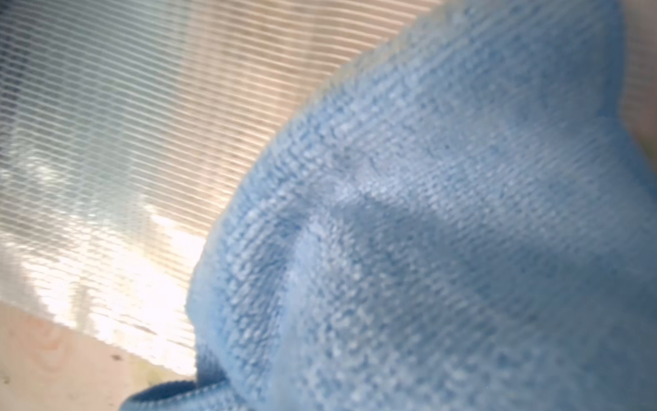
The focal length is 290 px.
Q: Tell me which of the spot at pixel 589,339 and the spot at pixel 399,20 sits nearer to the lens.
A: The spot at pixel 589,339.
Q: Tell me which of the spot at pixel 374,18 and the spot at pixel 72,167 sits nearer to the lens.
A: The spot at pixel 374,18.
Q: Tell me which of the spot at pixel 61,52 and the spot at pixel 295,208 sits nearer to the lens.
A: The spot at pixel 295,208.
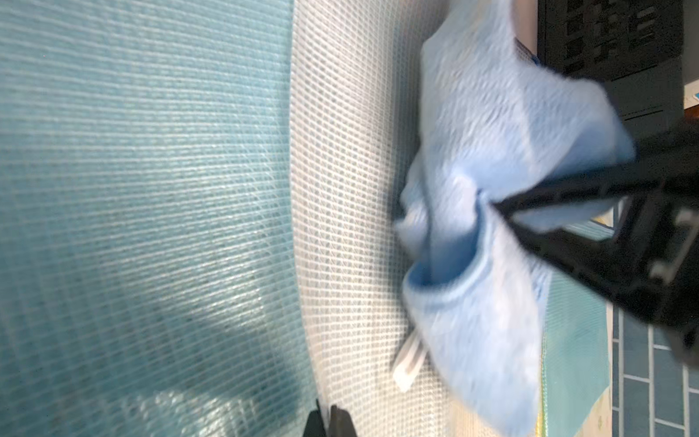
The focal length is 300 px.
Q: Tell me which of the spot at pixel 160,261 and the spot at pixel 485,109 sits nearer to the lens.
A: The spot at pixel 160,261.
Q: Tell me which of the spot at pixel 194,138 and the spot at pixel 359,402 sits nearer to the lens.
A: The spot at pixel 194,138.
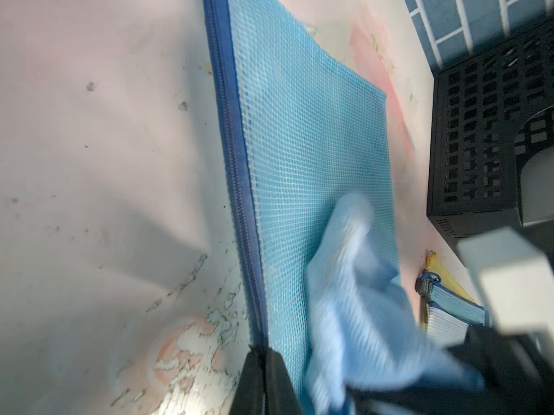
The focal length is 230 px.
Q: Tell me which of the spot at pixel 241,25 and the spot at pixel 87,99 sits nearer to the lens.
A: The spot at pixel 87,99.
Q: Tell me which of the spot at pixel 460,49 and the spot at pixel 493,98 sits nearer to the lens.
A: The spot at pixel 493,98.
